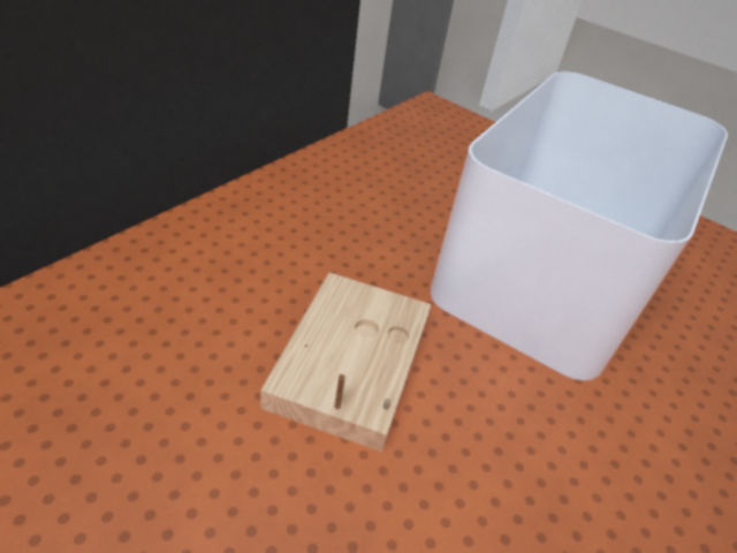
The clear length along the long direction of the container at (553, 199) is 29.5 centimeters.
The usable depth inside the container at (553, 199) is 18.4 centimeters.
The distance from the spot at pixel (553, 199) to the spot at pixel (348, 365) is 23.6 centimeters.
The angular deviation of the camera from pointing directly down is 48°.
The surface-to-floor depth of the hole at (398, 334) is 0.6 centimeters.
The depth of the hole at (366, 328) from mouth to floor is 0.9 centimeters.
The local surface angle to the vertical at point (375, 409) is 90°.
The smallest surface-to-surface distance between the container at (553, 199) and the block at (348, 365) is 3.1 centimeters.
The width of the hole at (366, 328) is 2.4 centimeters.
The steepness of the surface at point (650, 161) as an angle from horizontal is 90°.
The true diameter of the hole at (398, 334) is 2.2 centimeters.
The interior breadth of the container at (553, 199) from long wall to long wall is 20.3 centimeters.
